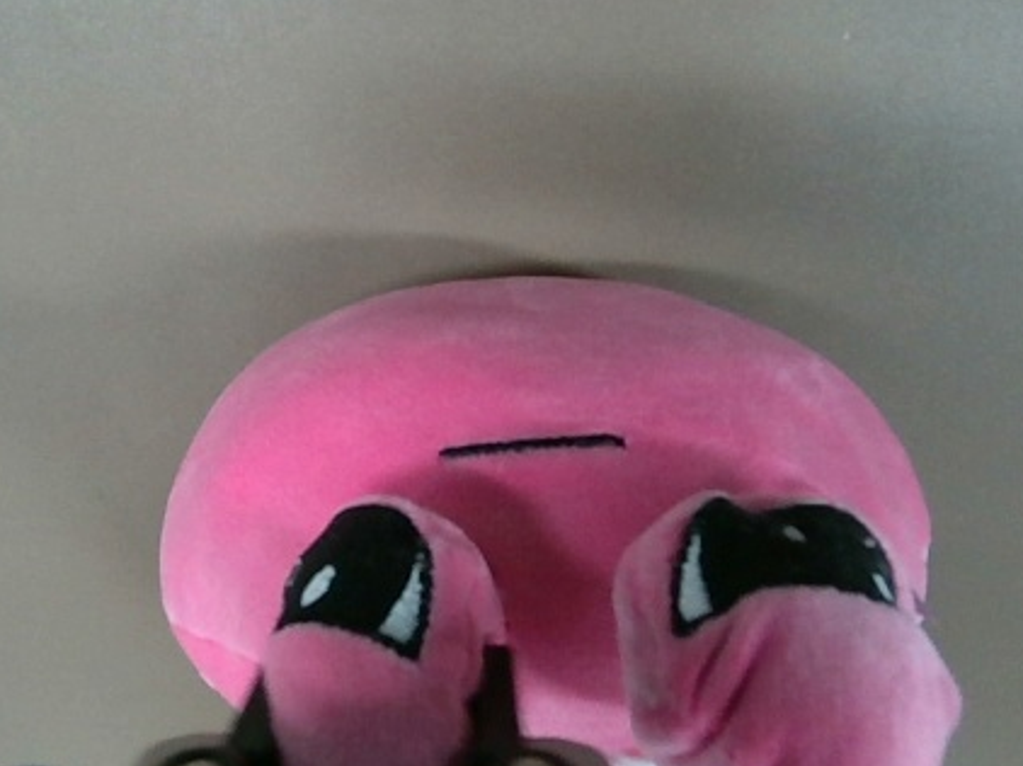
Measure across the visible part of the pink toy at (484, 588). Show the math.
Real span ≈ 17.3 cm
Endpoints: (175, 631), (927, 528)
Span in pixels = √((927 - 175)² + (631 - 528)²) = 759 px
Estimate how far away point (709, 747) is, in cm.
13.2
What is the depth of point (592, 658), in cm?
16.6
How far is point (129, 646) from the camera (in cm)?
32.8
